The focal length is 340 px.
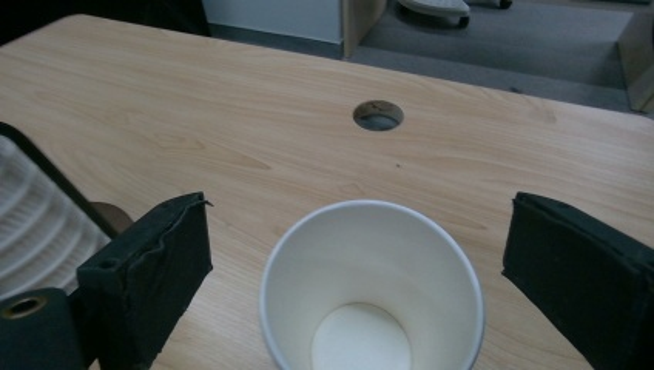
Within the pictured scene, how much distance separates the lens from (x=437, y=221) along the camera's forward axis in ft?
0.81

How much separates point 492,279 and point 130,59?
47.8 centimetres

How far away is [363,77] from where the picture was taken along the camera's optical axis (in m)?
0.38

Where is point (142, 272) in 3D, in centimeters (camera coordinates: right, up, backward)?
(-3.4, -1.6, -6.2)

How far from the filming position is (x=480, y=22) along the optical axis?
69.60 inches

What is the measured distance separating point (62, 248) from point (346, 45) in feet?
5.00

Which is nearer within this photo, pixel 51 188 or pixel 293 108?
pixel 51 188

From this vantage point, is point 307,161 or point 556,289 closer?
point 556,289

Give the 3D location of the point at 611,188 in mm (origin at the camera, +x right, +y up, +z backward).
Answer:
(224, -3, -261)

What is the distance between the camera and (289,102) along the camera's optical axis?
0.35m

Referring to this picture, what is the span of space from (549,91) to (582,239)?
1576 mm

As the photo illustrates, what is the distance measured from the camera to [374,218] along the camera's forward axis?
0.15 meters

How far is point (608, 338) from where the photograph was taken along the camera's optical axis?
0.204ft

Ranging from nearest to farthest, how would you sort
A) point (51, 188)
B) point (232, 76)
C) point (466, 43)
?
1. point (51, 188)
2. point (232, 76)
3. point (466, 43)

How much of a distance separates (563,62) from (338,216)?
5.872ft

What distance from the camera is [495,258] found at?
0.22 m

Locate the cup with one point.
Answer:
[372, 290]

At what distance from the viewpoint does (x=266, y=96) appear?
362 mm
